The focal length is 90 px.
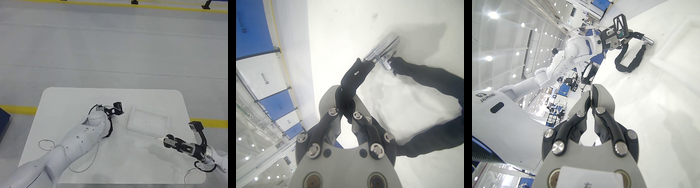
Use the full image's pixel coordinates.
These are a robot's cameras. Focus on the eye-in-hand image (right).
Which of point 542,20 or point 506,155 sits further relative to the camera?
point 542,20

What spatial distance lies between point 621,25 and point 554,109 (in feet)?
13.658

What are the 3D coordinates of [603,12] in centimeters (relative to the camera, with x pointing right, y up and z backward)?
(82.0, 422.4, -440.5)

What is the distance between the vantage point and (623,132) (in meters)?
0.071

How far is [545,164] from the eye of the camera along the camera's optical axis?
4.9cm

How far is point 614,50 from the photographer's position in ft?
2.119

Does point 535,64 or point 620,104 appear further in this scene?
point 535,64

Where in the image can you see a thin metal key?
(591, 94)

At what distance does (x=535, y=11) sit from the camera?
11.992 ft

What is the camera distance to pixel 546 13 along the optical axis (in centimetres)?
396.1

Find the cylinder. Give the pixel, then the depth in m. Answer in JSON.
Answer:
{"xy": [647, 41], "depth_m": 0.333}

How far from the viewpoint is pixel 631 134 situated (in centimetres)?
6.7

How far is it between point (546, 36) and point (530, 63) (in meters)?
2.001

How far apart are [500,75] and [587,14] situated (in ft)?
17.647

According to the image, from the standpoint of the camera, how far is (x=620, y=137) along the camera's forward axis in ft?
0.208

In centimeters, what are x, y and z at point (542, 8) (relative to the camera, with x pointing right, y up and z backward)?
(-210.9, 375.5, -353.6)

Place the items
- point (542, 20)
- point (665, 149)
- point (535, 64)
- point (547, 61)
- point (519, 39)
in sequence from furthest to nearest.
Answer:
point (547, 61), point (535, 64), point (542, 20), point (519, 39), point (665, 149)

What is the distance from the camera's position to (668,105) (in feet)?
0.715

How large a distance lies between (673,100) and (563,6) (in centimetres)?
770.0
